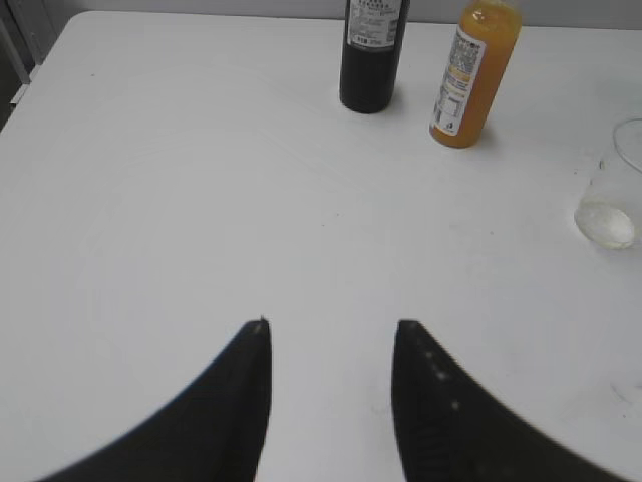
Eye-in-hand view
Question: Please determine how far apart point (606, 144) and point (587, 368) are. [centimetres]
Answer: 28.0

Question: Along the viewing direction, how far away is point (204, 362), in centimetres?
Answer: 35.6

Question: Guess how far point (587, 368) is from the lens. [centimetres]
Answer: 37.1

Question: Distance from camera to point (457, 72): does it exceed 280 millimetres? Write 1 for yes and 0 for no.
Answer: 1

